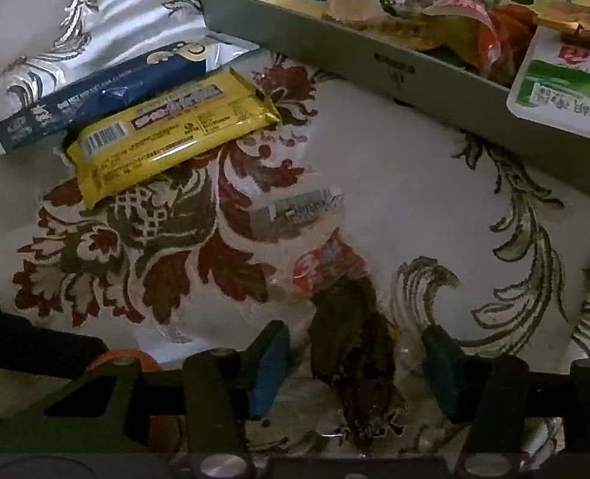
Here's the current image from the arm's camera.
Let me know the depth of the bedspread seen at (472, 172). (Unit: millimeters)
203mm
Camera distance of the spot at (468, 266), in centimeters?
17.7cm
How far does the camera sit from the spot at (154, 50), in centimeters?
26.2cm
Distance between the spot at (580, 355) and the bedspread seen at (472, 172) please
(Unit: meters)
0.112m
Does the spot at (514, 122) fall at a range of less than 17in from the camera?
yes
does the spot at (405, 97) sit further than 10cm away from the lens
yes
